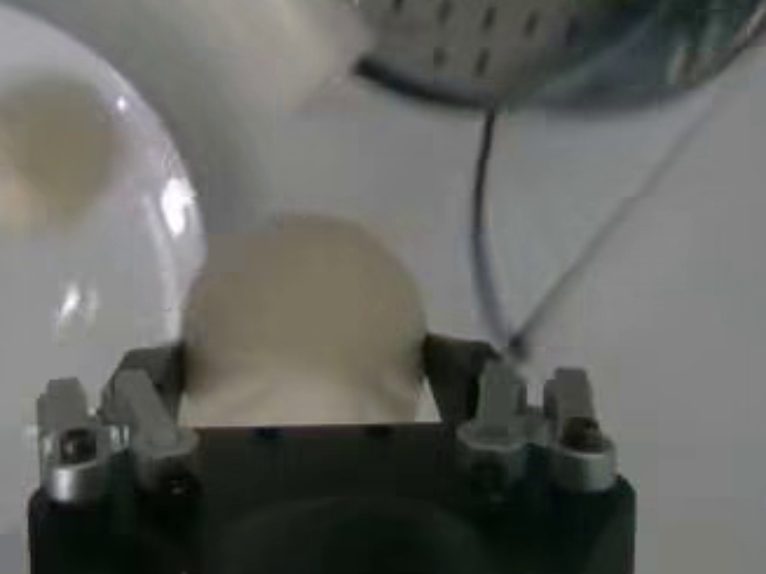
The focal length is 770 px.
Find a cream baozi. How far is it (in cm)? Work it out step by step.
Location: (305, 317)
Edges: (188, 319), (425, 319)
Apparent size = 425 − 188 = 237 px
Actual size ≈ 7.2 cm
Depth = focal length × actual size ÷ apparent size = 770 × 7.2 ÷ 237 = 23.4 cm
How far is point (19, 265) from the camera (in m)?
0.443
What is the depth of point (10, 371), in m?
0.448
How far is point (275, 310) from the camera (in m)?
0.229
